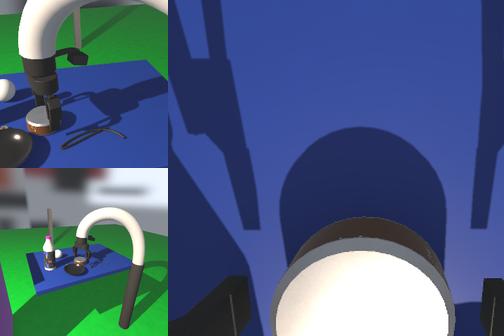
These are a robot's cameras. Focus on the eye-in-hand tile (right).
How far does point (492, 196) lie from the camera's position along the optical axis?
0.481 feet

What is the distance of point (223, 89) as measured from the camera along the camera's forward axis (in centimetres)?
16.0

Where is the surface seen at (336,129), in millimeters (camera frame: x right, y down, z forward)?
(2, -18, 154)

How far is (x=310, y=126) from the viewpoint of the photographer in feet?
0.511

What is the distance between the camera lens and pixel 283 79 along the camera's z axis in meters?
0.154

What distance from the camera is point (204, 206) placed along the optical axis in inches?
6.79

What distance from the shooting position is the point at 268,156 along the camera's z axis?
0.532ft

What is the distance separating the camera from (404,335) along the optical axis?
0.427 ft

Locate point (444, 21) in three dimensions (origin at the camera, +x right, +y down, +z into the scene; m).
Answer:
(0.049, -0.065, 0.137)

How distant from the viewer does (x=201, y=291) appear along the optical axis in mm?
183

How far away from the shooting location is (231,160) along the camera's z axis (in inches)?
6.52

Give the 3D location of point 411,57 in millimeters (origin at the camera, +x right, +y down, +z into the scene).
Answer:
(36, -51, 142)
